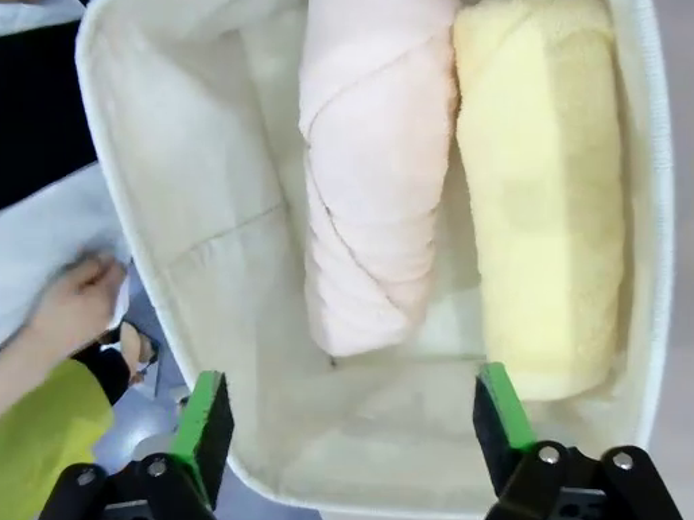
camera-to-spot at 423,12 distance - 19.6 centimetres.
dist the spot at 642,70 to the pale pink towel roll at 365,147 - 13.1 centimetres.
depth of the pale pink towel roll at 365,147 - 22.6 centimetres.
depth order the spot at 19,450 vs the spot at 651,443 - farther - The spot at 19,450.
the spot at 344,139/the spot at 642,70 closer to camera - The spot at 642,70.
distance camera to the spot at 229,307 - 27.2 centimetres.
